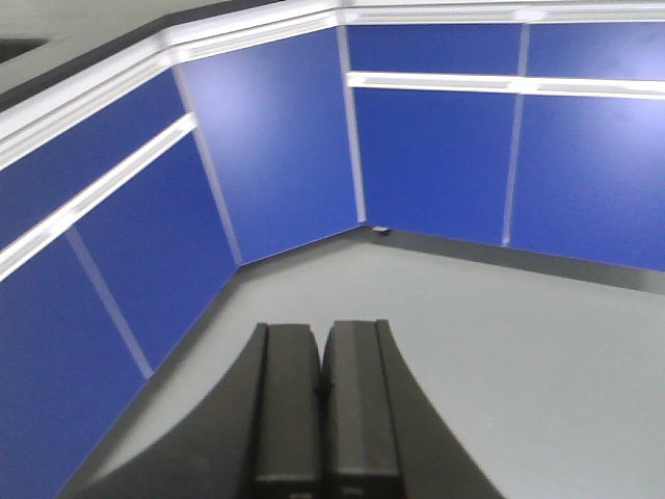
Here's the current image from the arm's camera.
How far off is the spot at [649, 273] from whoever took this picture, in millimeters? The camera is 1295 mm from the spot at [649, 273].
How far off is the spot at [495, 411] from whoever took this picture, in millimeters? The camera is 1052 mm from the spot at [495, 411].
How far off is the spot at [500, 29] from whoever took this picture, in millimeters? The camera is 1022 mm from the spot at [500, 29].
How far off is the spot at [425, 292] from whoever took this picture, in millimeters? The camera is 1344 mm from the spot at [425, 292].
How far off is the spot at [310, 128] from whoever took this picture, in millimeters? The camera is 1253 mm from the spot at [310, 128].
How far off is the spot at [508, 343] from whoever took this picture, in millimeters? The camera is 1180 mm from the spot at [508, 343].
